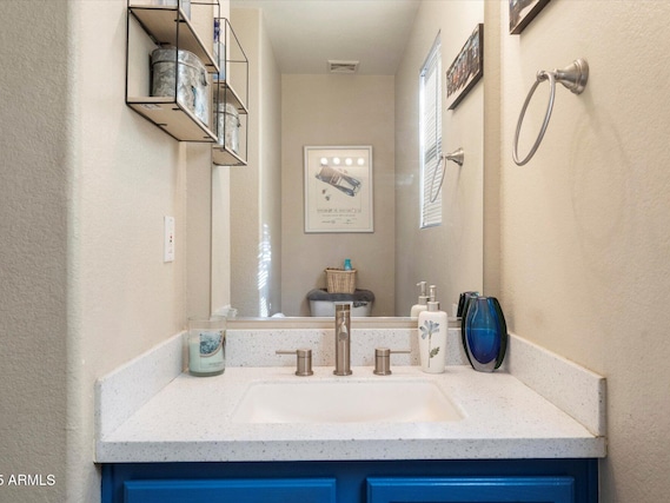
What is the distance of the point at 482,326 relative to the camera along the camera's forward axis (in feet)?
4.16

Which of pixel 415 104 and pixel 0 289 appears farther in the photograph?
pixel 415 104

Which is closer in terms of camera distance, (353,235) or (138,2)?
(138,2)

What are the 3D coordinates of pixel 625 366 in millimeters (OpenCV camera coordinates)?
(479, 190, 799)

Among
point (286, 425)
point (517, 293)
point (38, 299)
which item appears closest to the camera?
point (38, 299)

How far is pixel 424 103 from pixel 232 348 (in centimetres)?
89

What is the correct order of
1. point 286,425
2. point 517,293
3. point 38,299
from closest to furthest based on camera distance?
point 38,299
point 286,425
point 517,293

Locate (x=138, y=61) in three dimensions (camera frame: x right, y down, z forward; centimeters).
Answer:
(-40, -39, 103)

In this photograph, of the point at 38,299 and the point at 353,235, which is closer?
the point at 38,299

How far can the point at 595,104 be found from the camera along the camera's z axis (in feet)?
2.88

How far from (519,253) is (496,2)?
71 centimetres

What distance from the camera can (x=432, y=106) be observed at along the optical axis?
1.44 meters

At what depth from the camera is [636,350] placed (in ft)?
2.51

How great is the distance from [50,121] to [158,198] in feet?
1.25

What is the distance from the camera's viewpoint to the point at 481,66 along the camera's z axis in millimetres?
1364

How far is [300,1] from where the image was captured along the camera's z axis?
55.7 inches

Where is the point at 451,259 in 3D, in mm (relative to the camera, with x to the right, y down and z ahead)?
(342, 24, 1435)

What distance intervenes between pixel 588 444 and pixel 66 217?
37.9 inches

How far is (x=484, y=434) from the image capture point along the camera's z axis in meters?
0.88

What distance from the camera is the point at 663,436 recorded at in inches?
27.8

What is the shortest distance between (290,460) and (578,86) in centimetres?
87

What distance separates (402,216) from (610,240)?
67 cm

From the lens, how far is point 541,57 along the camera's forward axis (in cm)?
110
